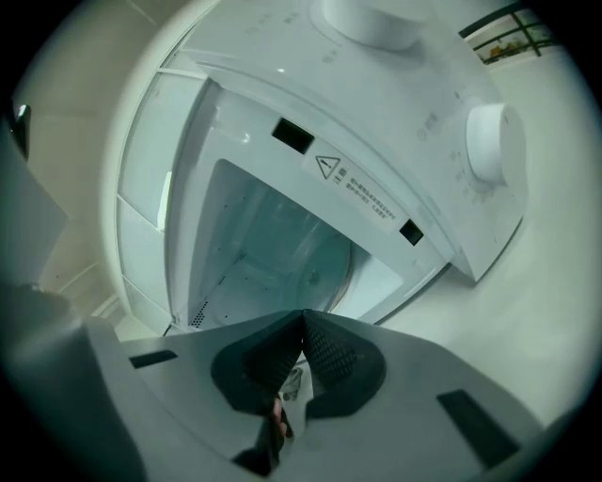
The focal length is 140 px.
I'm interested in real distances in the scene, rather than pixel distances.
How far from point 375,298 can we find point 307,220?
0.805ft

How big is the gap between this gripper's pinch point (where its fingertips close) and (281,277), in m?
0.34

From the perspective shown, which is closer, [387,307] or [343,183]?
[343,183]

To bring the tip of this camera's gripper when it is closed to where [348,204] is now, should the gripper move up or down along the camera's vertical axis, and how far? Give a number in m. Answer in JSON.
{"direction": "up", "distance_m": 0.074}

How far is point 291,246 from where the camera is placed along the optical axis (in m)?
0.39

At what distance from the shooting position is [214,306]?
250 mm

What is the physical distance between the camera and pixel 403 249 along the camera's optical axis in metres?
0.10

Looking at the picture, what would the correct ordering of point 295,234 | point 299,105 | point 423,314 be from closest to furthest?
point 299,105 → point 423,314 → point 295,234

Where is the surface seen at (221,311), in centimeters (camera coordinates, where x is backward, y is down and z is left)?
(-25.3, 15.0, 16.5)

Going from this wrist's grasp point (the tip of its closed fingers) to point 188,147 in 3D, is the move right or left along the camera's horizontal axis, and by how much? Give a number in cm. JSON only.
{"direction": "left", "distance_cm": 6.6}

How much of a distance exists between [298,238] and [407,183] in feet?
1.04

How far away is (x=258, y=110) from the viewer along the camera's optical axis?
0.197 feet

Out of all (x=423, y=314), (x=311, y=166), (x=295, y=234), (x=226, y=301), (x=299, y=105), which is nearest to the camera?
(x=299, y=105)

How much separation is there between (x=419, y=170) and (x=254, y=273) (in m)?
0.41

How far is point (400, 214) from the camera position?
0.273 feet

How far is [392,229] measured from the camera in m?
0.09

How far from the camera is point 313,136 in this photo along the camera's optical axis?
66 mm

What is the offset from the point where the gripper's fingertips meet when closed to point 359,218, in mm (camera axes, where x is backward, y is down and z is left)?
(19, -66, -45)

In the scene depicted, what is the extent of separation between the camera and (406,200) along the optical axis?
0.07m

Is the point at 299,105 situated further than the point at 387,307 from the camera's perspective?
No

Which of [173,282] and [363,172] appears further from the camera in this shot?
[173,282]

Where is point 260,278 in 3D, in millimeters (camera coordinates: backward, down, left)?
(-393, 114, 119)

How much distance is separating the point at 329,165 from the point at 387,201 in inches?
1.69

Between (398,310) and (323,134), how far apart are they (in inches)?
7.92

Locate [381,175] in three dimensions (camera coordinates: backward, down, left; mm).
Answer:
(-70, -36, -45)

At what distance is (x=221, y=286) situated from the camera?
0.29 metres
